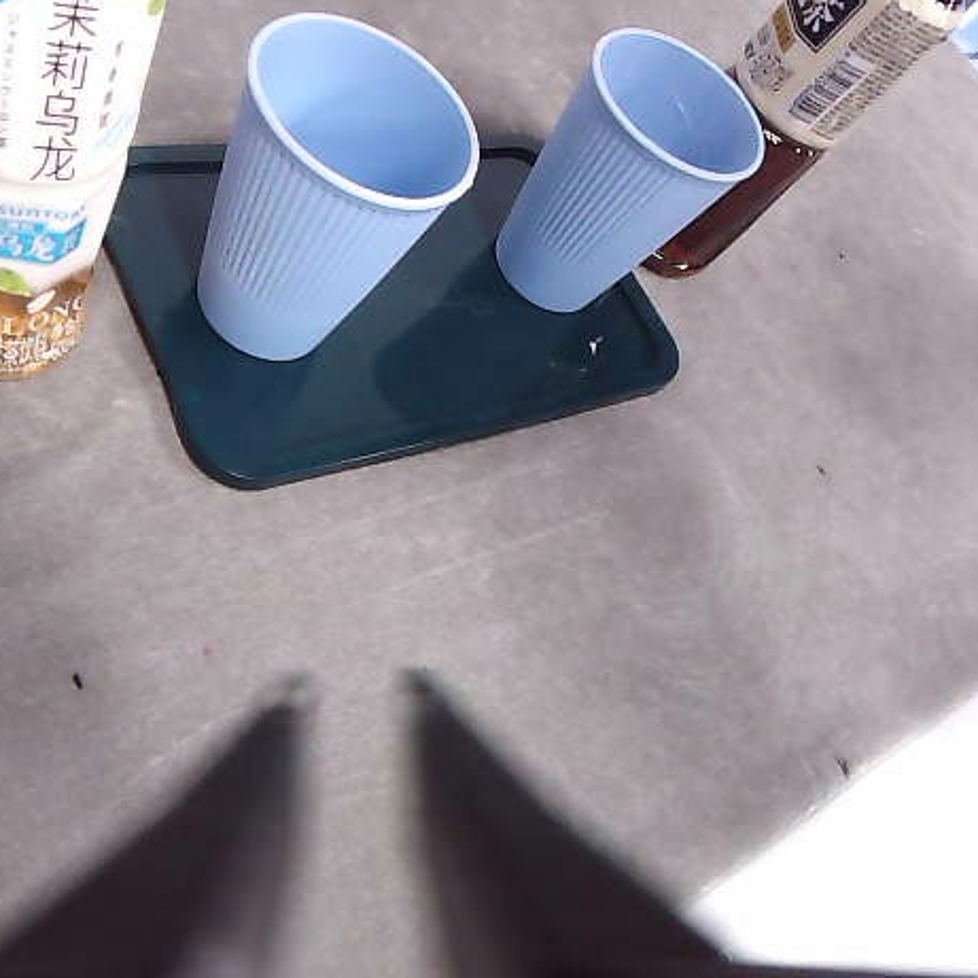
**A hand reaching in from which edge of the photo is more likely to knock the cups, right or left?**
Left

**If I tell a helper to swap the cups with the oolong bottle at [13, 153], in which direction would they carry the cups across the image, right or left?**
Left

